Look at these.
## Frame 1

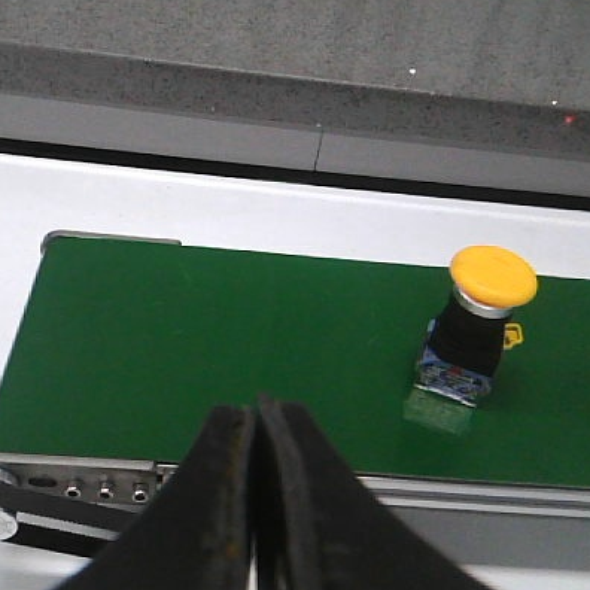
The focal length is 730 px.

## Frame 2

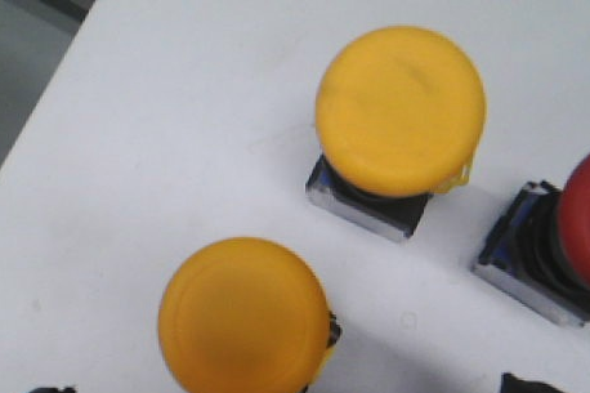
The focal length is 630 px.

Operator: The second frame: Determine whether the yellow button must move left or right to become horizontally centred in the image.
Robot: left
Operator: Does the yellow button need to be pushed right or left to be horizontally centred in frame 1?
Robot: left
